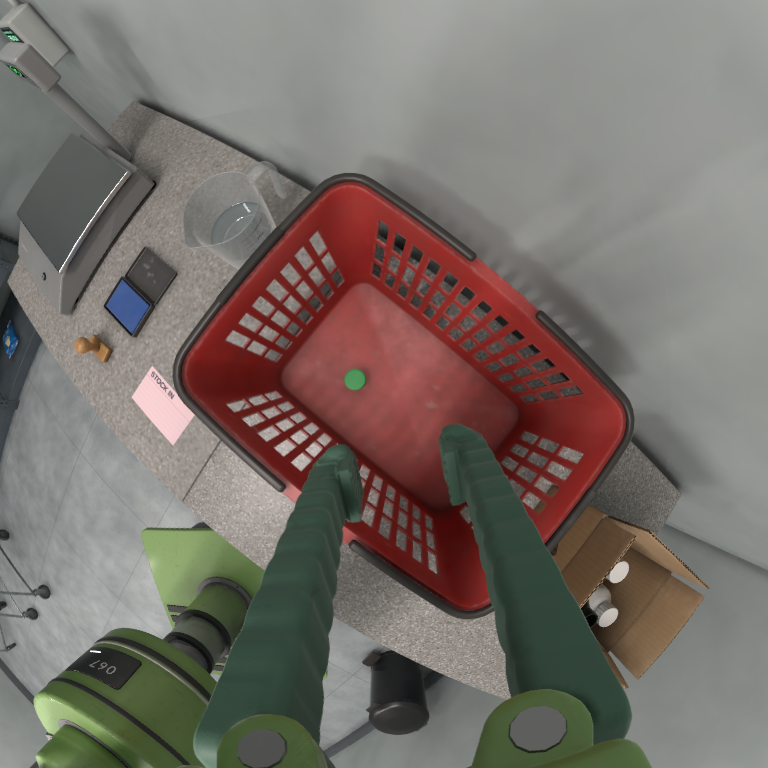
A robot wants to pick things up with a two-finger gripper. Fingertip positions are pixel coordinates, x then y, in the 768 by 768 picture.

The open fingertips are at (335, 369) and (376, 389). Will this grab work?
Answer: Yes

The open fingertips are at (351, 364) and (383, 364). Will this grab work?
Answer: No

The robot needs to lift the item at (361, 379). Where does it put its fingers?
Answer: [[350, 396], [360, 363]]

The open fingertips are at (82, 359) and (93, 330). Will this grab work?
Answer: Yes

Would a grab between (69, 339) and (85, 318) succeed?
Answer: No

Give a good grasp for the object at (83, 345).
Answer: [[86, 366], [90, 325]]

